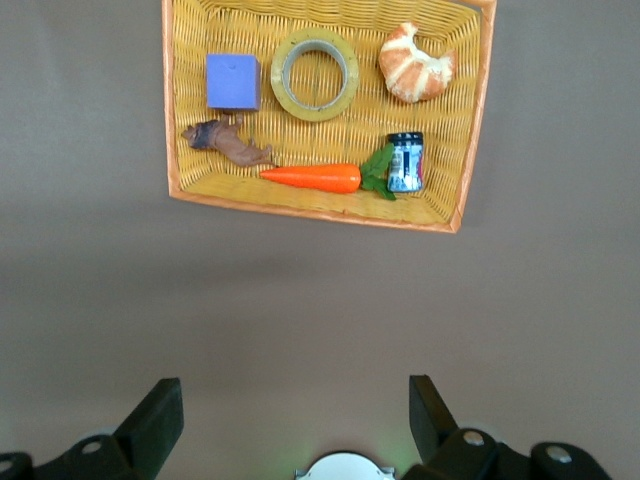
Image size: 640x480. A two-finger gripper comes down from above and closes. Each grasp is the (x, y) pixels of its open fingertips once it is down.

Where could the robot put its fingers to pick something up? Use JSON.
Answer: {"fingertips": [[223, 117], [249, 51]]}

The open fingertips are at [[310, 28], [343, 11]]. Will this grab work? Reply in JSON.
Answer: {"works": false, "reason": "finger_hits_object"}

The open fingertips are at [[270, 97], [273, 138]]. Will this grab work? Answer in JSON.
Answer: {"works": false, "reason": "slips"}

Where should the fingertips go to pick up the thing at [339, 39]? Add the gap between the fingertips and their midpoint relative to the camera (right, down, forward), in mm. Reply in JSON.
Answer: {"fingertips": [[331, 74], [363, 67]], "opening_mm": 43, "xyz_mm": [34, -228, 514]}

